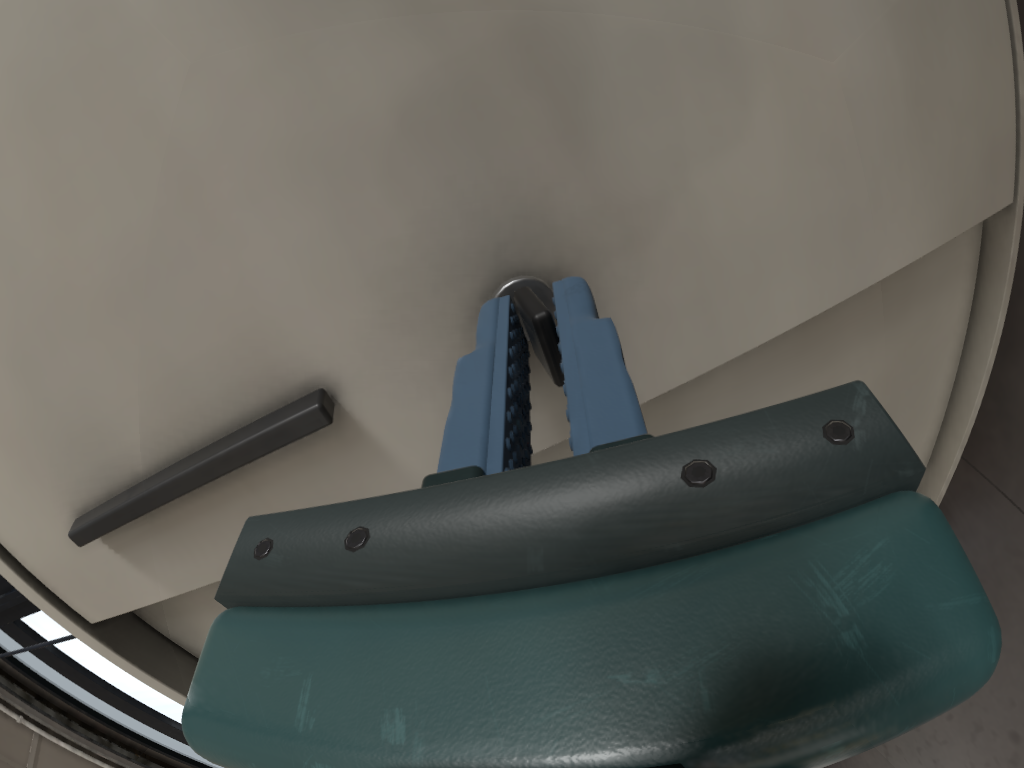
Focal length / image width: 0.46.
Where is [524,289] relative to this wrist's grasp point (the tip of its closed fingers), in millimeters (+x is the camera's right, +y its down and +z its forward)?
(-5, -7, -7)

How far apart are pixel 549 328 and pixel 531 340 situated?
22mm

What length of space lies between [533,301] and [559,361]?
0.062ft

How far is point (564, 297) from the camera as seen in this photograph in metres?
0.133

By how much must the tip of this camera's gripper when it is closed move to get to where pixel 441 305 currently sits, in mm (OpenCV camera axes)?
(-33, -4, 6)

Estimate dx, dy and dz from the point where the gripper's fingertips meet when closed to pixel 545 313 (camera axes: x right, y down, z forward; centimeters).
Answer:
(0.0, 0.3, -2.3)

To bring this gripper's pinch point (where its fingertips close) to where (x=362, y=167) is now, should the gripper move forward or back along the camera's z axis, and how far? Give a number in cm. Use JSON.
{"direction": "back", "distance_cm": 2.3}

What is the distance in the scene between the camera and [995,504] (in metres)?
0.412

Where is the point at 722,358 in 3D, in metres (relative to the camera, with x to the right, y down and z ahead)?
(0.095, -0.011, 0.200)

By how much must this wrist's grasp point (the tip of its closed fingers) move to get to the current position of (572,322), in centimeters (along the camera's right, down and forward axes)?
(0.6, 0.7, -3.1)

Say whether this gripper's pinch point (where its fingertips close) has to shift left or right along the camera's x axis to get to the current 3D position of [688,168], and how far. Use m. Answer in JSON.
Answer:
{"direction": "right", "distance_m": 0.055}

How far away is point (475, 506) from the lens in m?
0.066

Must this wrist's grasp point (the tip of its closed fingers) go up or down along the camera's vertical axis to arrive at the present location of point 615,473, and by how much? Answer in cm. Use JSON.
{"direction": "down", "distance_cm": 3.4}

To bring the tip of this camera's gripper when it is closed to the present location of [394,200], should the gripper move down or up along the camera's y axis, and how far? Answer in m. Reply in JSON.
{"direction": "up", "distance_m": 0.034}

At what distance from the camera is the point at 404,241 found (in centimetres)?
14.3

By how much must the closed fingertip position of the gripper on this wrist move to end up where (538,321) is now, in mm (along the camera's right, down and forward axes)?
(-2, 5, -23)

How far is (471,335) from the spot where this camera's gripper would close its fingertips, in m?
0.028

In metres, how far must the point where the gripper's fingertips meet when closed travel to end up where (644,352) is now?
0.058

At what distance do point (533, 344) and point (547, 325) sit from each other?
0.85 inches

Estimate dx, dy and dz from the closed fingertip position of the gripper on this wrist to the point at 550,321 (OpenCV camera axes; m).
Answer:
(0.002, 0.005, -0.022)
